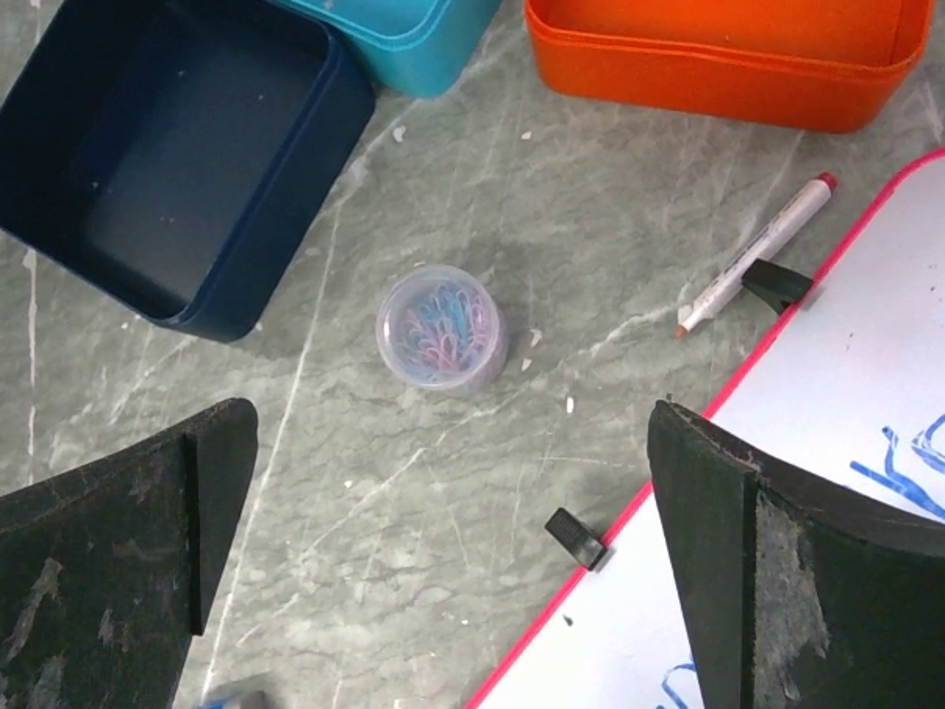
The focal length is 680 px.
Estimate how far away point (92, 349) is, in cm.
42.4
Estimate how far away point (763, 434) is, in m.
0.287
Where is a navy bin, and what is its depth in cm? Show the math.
Pixel: (167, 146)
Opposite edges: (30, 57), (314, 215)
Size in the image = sqrt((314 - 30)**2 + (215 - 57)**2) = 325 px
Real size ~ 19.6 cm
Depth = focal length * real size / size in the image = 680 * 19.6 / 325 = 41.0 cm
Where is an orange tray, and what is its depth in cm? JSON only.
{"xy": [622, 10], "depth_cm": 38.2}
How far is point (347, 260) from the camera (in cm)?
39.6
